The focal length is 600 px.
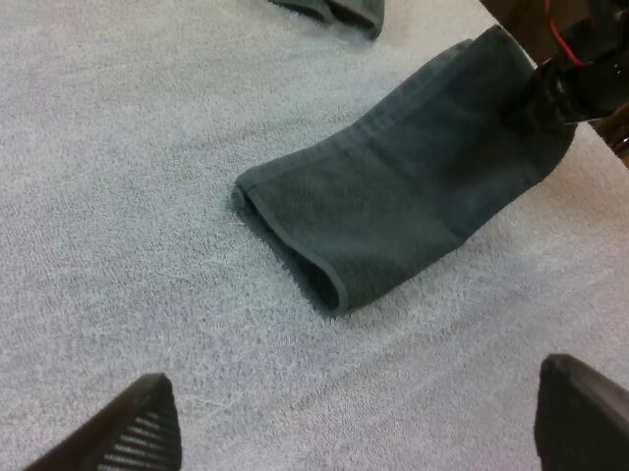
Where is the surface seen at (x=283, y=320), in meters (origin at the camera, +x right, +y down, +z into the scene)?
(-0.026, 0.044, 0.353)

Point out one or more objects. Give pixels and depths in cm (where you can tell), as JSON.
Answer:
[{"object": "folded towel", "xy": [403, 210], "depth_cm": 42.2}, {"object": "crumpled towel", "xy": [334, 11]}]

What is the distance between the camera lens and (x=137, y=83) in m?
0.41

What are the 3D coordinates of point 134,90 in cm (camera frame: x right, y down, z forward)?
(-13.1, -10.5, 40.8)

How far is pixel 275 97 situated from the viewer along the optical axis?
45.8cm

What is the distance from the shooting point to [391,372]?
0.36 m

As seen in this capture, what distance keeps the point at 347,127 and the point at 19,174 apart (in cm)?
22.7

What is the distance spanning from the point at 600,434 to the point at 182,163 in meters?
0.34

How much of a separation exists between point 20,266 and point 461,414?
0.859ft

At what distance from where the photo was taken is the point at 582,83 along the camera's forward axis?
0.38 metres

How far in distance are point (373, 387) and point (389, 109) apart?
21.3cm

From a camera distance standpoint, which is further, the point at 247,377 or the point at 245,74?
the point at 245,74

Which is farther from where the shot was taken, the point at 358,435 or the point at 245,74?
the point at 245,74

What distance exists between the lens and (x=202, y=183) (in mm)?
385

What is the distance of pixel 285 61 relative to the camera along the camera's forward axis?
485 mm

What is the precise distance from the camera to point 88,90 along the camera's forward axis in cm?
39.3

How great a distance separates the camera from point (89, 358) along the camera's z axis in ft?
1.00
